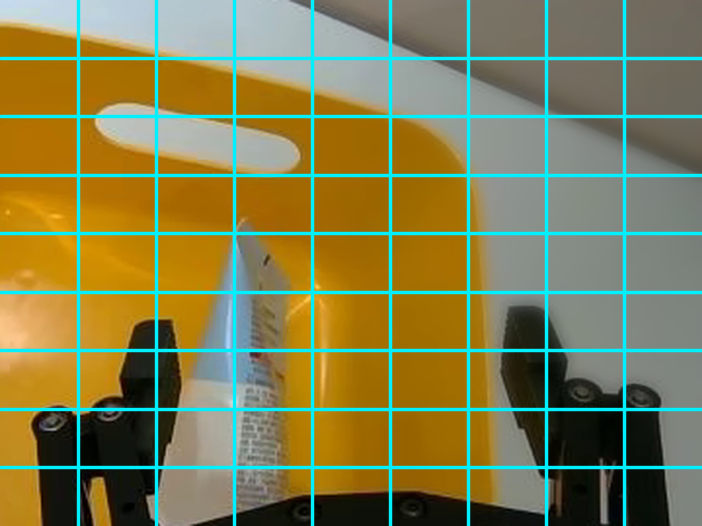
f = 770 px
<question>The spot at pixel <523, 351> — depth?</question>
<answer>about 16.6 cm</answer>
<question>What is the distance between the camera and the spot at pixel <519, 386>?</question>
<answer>about 16.9 cm</answer>
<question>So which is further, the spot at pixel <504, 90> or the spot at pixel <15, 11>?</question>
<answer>the spot at pixel <504, 90></answer>
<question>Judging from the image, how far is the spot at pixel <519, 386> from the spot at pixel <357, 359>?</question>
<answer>about 18.8 cm</answer>
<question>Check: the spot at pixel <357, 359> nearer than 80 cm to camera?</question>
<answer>yes</answer>
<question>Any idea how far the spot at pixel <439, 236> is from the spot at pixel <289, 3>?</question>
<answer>about 18.6 cm</answer>
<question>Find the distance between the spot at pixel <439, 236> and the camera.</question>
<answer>about 30.2 cm</answer>
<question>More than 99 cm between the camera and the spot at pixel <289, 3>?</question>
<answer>no</answer>
